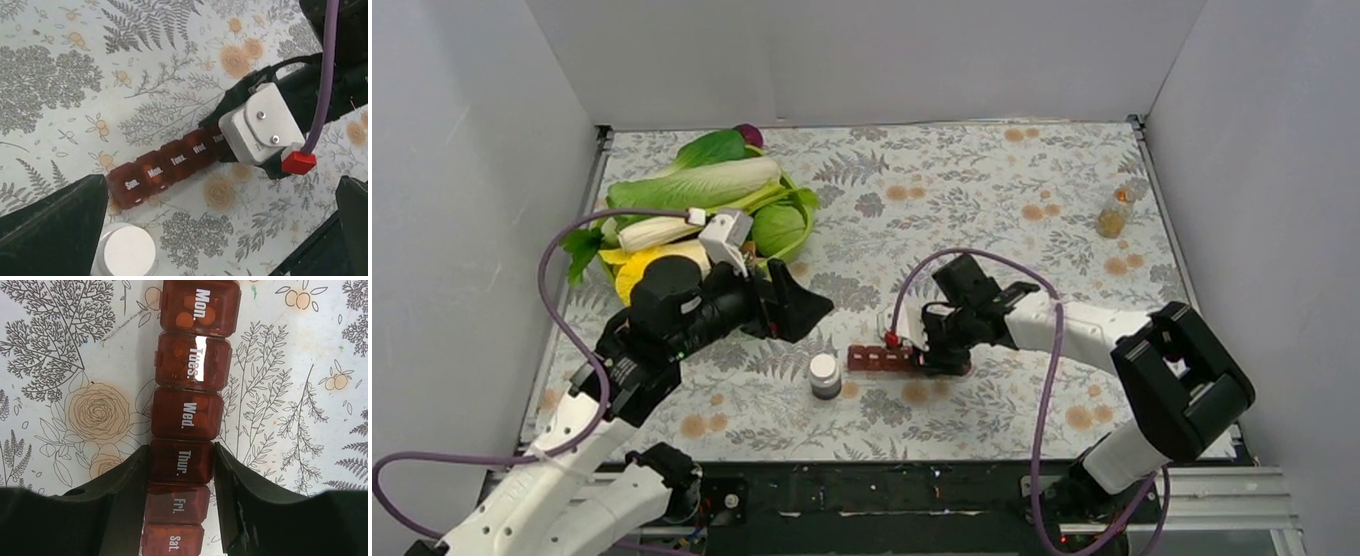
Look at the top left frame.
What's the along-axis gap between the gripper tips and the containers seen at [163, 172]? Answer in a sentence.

Along the gripper's pointing direction, the containers seen at [163, 172] lies ahead of the fingertips by 0.137 m.

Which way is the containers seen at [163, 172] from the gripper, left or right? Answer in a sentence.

To grasp the containers seen at [163, 172], the jaws have to slide left.

